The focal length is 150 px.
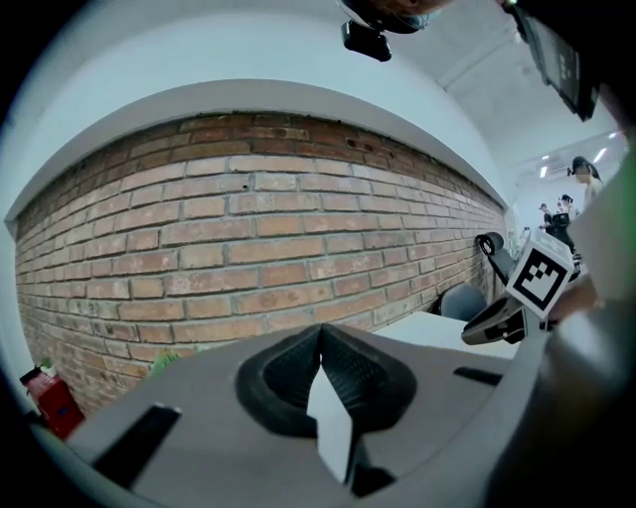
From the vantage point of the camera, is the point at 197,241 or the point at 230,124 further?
the point at 230,124

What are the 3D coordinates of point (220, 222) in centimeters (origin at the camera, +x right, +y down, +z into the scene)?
(-22.6, -7.0, 30.6)

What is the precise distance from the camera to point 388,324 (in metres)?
0.428

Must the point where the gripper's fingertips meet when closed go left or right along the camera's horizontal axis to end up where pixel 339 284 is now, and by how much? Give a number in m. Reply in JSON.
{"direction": "right", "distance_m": 0.047}

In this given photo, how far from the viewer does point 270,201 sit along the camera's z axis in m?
0.347

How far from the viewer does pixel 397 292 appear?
17.71 inches

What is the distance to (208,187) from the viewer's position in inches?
11.81

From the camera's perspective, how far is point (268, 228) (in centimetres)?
34.0

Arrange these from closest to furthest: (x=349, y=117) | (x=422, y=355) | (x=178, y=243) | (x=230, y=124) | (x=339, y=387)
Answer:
(x=422, y=355), (x=339, y=387), (x=178, y=243), (x=230, y=124), (x=349, y=117)

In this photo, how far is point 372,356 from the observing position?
0.063 meters

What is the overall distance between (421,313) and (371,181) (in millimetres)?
492

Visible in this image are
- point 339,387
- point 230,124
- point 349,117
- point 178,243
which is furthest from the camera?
point 349,117

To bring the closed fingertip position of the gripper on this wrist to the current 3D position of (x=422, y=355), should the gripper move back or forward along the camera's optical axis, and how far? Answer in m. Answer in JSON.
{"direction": "back", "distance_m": 0.053}

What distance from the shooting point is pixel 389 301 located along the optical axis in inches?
17.13

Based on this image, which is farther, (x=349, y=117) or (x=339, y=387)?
(x=349, y=117)

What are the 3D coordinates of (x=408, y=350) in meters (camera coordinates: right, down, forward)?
(0.048, 0.052, 0.064)

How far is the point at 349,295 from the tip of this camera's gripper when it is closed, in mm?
301

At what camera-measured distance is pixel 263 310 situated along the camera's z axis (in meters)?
0.321

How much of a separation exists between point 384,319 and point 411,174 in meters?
0.588

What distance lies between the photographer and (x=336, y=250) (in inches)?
15.35

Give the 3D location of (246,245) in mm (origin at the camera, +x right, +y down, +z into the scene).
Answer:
(-162, -17, 322)

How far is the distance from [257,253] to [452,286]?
0.781 m

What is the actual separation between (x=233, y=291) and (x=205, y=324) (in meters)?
0.107

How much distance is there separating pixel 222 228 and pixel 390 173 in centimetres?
57.2

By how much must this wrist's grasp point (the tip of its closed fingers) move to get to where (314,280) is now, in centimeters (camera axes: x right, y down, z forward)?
(-1.7, 1.4, 25.6)

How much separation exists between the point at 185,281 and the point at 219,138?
38.6 cm
